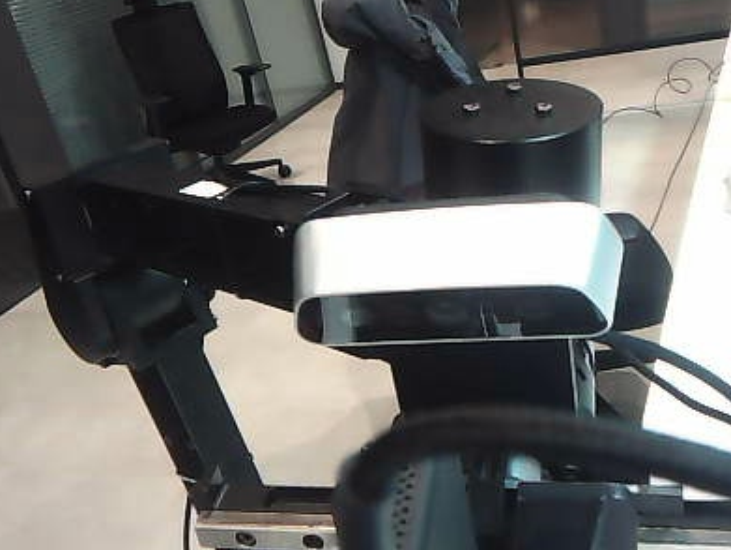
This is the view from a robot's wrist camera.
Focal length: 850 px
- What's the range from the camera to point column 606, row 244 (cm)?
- 18.0 cm.
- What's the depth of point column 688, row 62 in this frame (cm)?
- Roughly 468.8 cm.
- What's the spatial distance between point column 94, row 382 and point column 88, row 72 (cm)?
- roughly 174.1 cm
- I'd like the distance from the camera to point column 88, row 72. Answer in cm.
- Estimated at 421.1 cm.
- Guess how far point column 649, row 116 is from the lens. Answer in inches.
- About 159.0 in from the camera.
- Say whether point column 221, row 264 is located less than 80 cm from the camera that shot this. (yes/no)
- yes
